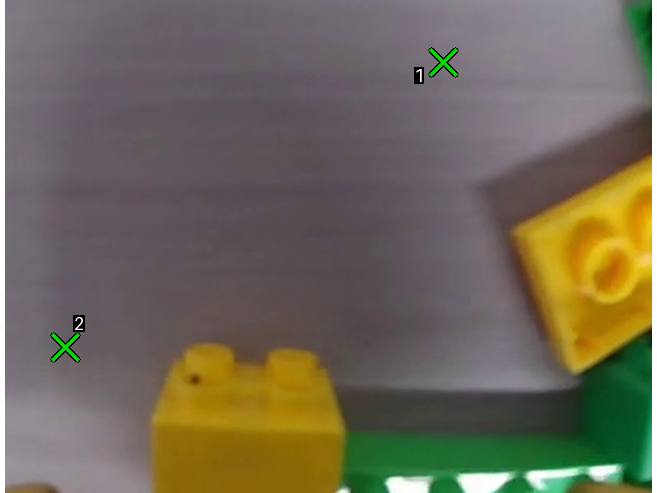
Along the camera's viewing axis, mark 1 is 12.8 cm out.
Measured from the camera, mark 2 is 12.8 cm away.
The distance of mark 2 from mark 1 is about 9.7 cm.
